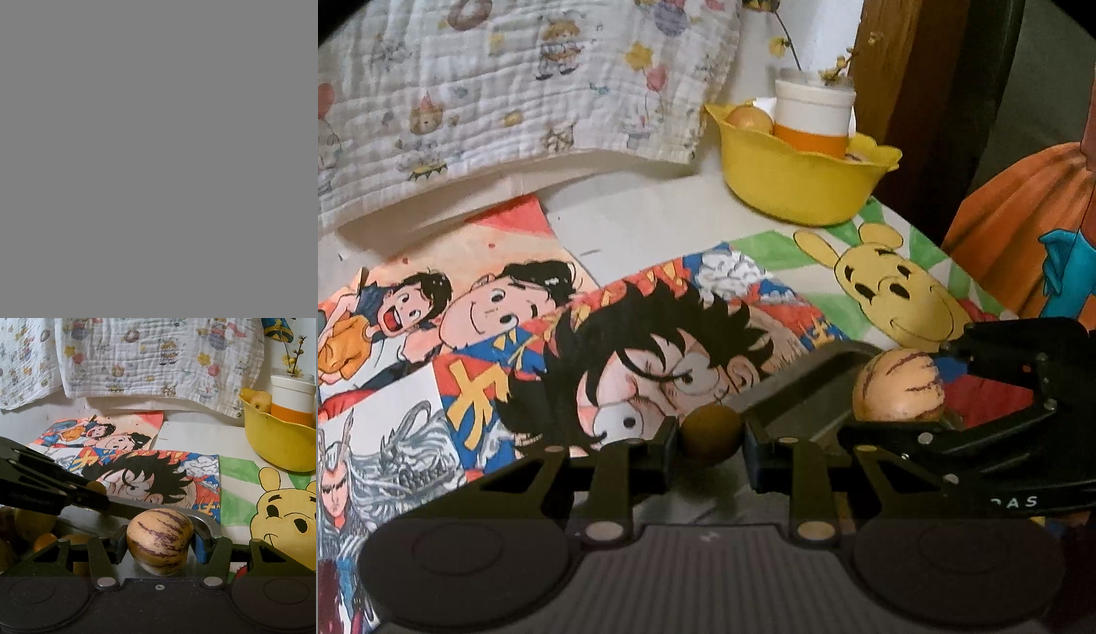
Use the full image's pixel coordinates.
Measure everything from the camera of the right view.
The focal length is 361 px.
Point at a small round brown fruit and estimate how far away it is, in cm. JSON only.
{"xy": [710, 429], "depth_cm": 14.2}
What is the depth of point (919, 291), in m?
0.33
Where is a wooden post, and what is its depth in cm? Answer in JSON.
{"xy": [892, 98], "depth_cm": 34.3}
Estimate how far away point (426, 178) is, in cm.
19.8
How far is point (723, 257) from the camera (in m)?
0.31
